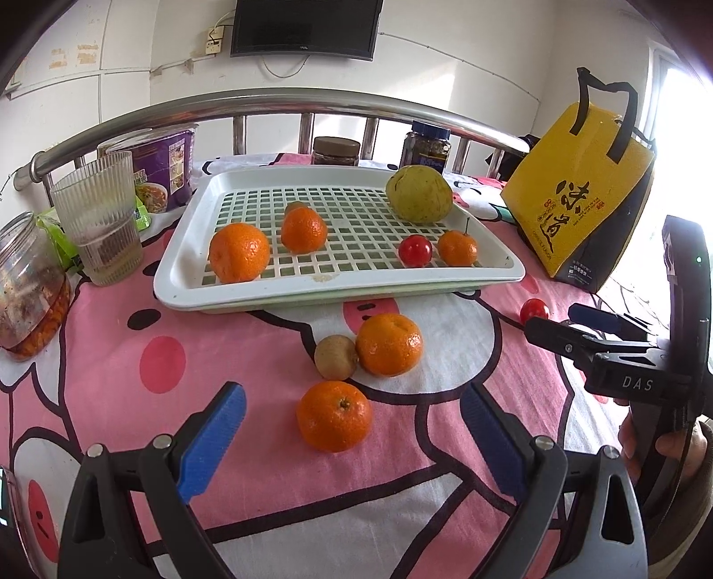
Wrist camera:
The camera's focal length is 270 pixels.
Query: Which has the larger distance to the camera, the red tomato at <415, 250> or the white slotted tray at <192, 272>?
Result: The red tomato lies farther out.
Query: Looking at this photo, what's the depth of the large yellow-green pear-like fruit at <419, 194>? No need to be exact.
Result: It's 26 centimetres away.
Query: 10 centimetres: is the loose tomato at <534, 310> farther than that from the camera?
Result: yes
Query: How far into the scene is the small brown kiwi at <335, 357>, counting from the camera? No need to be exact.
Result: About 15 centimetres.
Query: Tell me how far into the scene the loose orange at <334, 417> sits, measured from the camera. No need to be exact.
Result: Approximately 12 centimetres.
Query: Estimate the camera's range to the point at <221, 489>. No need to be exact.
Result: 10 centimetres from the camera.
